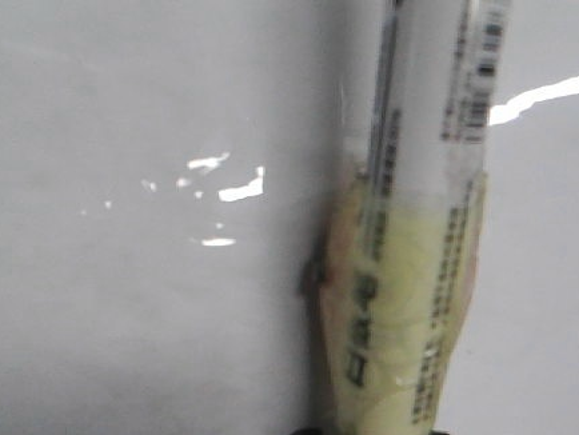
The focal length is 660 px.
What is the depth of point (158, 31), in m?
0.095
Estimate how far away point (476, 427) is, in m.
0.144
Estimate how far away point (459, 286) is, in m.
0.093
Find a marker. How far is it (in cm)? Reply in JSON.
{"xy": [399, 266], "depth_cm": 8.7}
